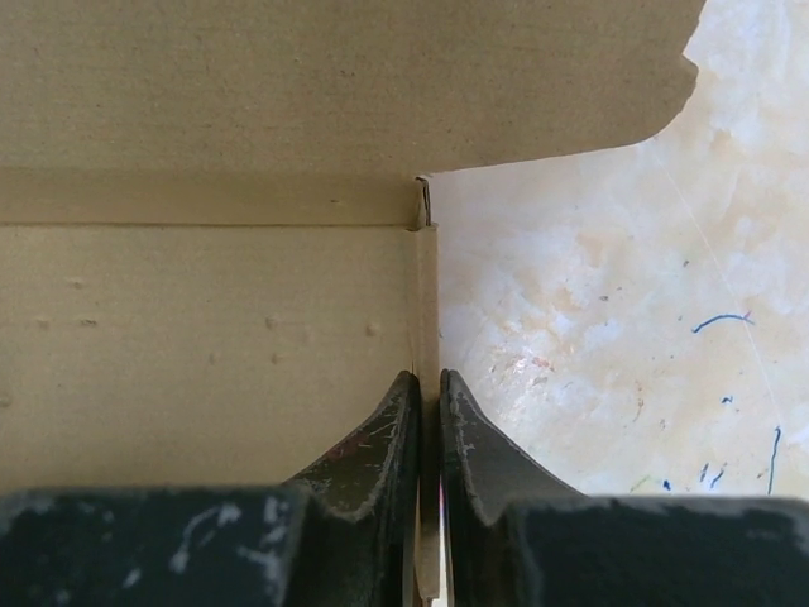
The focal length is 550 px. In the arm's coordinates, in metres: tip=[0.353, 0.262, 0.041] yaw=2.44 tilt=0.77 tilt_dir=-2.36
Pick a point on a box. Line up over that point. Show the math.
Box: at (172, 151)
Spot straight below the gripper: (426, 363)
Error right in the image: about -0.052 m
Error up in the image: about 0.054 m
Image right, in the arm's axes = (cos(yaw), sin(yaw)) = (cos(2.44), sin(2.44)) = (-0.764, 0.645)
Image up, in the arm's axes = (-sin(yaw), cos(yaw)) = (-0.645, -0.764)
Move = error right * image right + error up * image up = -0.052 * (-0.764, 0.645) + 0.054 * (-0.645, -0.764) = (0.005, -0.075) m
Target = tip + move = (0.353, 0.262) + (0.005, -0.075) = (0.358, 0.187) m
Length of the move = sqrt(0.005^2 + (-0.075)^2) = 0.075 m
Lined up already (within 0.02 m)? 0.075 >= 0.02, so no
